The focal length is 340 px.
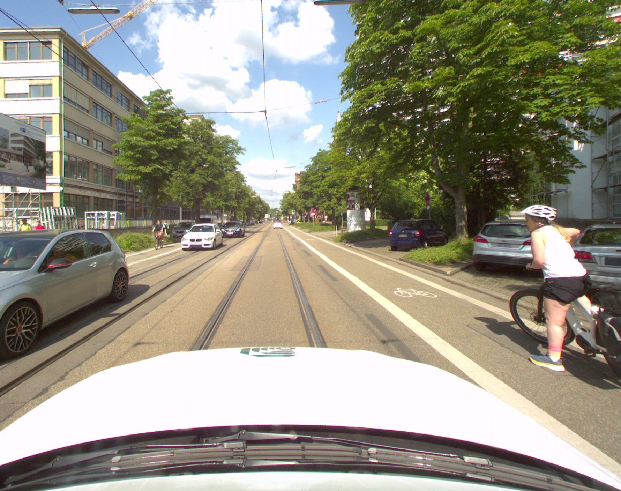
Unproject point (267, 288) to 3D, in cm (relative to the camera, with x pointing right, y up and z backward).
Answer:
(-99, -95, -761)

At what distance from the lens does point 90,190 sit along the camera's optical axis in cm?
3694

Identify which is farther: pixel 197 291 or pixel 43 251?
pixel 197 291

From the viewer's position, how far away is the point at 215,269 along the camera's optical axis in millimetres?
10319

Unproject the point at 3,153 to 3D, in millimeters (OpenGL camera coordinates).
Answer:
(-15207, 4459, -14558)

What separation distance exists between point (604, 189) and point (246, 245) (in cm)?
2401

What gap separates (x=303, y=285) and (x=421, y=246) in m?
9.53

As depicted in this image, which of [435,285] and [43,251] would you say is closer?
[43,251]

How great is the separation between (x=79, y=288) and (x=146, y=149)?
2150 centimetres

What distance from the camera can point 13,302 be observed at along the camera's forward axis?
11.6ft

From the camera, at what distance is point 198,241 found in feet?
56.4

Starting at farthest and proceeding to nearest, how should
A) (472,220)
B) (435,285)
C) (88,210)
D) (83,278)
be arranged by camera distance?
(88,210), (472,220), (435,285), (83,278)

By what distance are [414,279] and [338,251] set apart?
8239 mm

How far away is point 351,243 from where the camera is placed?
22281mm

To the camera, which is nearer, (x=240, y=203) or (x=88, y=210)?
(x=88, y=210)

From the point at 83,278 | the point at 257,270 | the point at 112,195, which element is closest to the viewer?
the point at 83,278

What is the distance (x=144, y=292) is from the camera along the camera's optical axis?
6973 millimetres

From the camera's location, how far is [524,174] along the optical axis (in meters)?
18.8

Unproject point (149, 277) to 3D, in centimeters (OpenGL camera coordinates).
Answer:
(-454, -89, -906)

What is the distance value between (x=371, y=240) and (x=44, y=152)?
2164cm

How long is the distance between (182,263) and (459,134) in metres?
11.7

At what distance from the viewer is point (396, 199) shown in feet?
109

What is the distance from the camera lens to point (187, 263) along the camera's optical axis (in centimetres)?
1189
